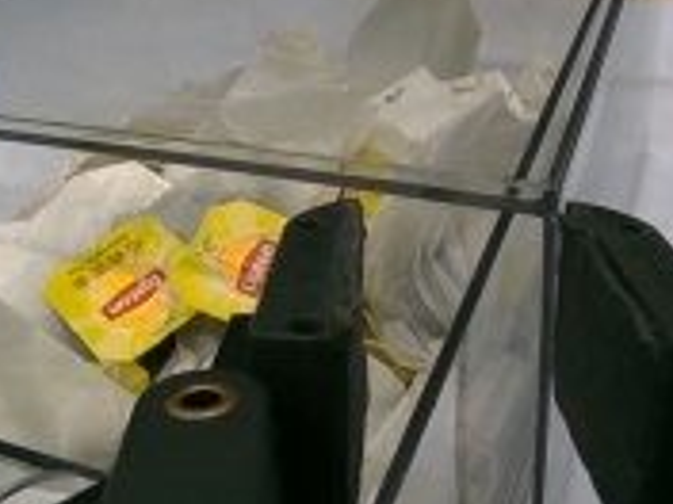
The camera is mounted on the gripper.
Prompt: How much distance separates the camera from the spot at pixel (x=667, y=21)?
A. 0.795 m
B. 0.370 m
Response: B.

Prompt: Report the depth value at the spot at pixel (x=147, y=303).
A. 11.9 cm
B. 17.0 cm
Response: B.

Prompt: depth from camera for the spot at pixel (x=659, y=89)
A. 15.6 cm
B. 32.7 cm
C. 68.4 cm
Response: B.

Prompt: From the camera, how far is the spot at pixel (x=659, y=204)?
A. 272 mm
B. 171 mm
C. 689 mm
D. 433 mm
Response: A.

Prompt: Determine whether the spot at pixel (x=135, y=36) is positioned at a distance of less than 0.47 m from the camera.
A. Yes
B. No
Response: A.

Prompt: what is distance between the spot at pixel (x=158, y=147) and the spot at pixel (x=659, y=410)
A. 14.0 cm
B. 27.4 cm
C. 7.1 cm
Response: C.

